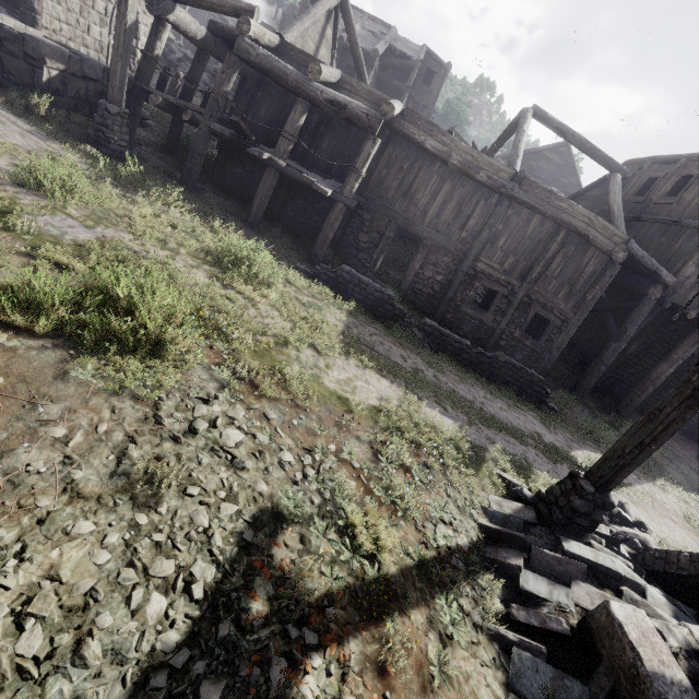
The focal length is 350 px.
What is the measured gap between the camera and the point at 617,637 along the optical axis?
11.9ft

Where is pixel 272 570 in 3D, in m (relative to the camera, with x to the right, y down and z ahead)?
(-0.72, 2.07, 3.28)

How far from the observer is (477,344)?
13961 millimetres

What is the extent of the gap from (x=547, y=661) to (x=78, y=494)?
16.5 feet

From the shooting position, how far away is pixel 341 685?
2842mm

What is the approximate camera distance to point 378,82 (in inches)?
1027

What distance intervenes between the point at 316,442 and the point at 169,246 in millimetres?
5250

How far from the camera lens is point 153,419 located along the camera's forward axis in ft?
12.8

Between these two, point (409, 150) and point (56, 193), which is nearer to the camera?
point (56, 193)

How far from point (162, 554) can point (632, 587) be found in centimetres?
580

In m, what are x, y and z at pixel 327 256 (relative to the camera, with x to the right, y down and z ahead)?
(-0.81, -3.38, 12.66)

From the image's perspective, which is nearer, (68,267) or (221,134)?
(68,267)

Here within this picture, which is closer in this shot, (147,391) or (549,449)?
(147,391)

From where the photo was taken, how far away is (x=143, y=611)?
2.60m

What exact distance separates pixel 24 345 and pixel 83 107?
12228mm

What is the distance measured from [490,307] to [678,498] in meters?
8.21

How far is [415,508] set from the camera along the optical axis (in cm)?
483

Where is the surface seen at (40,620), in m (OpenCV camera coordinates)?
(-2.03, 1.79, 2.30)

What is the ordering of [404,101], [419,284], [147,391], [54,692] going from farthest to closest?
[404,101]
[419,284]
[147,391]
[54,692]

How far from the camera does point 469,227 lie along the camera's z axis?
1280cm

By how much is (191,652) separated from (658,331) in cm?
2055

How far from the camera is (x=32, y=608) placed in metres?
2.32

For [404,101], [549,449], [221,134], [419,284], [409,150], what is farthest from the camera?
[404,101]
